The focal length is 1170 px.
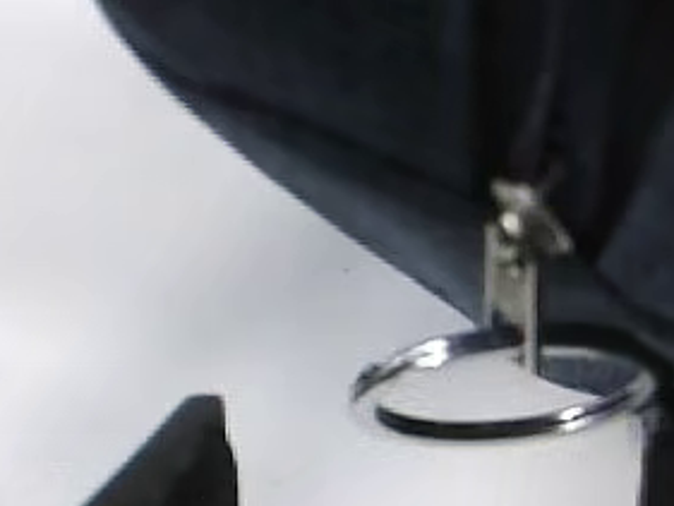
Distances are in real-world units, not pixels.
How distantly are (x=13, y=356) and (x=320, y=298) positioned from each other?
0.07 m

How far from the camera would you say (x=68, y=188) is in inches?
9.98

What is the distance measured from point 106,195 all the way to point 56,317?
0.03 metres

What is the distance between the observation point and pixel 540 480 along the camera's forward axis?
192mm

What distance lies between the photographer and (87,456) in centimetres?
22.8

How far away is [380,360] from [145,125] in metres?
0.08

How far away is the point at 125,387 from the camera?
9.06 inches

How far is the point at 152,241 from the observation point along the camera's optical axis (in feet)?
0.79

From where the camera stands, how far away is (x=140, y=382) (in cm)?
22.9

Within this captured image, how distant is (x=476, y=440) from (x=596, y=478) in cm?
2.1

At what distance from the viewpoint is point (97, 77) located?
0.26 metres

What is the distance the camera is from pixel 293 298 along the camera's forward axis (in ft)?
0.73

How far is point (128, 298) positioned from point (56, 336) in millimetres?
17

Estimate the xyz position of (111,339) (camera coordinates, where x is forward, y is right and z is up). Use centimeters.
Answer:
(23.5, -4.4, -1.7)

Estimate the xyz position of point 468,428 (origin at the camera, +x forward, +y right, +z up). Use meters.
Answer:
(0.199, 0.022, -0.030)

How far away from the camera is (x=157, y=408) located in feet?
0.74

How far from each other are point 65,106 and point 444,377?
0.361 ft

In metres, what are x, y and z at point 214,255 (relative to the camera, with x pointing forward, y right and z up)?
(0.233, -0.024, 0.000)
